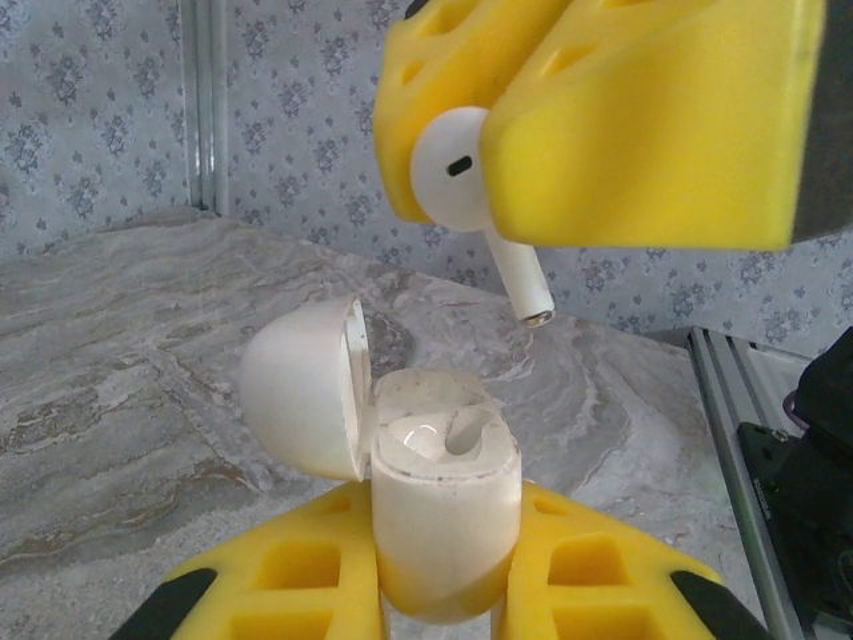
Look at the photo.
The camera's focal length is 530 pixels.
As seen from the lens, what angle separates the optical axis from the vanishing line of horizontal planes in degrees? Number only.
29
